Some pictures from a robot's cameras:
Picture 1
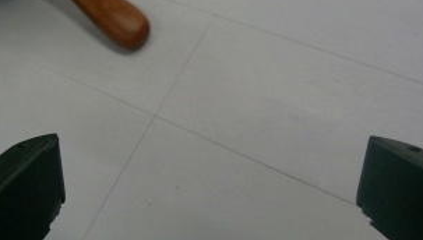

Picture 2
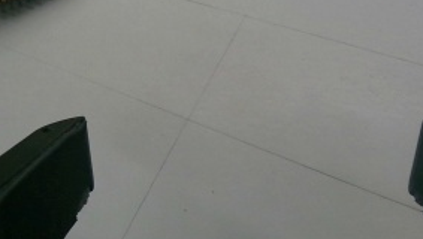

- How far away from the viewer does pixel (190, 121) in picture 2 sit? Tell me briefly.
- I'd estimate 210 millimetres.
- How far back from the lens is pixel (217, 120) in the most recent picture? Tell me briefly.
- Estimated at 208 millimetres.
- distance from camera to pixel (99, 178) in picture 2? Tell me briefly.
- Approximately 201 millimetres.
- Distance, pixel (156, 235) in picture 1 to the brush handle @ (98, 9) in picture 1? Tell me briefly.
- Looks like 160 millimetres.
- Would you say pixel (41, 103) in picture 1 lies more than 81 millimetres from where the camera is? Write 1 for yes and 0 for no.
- 1
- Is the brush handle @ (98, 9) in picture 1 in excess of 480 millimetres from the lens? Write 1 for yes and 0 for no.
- 0
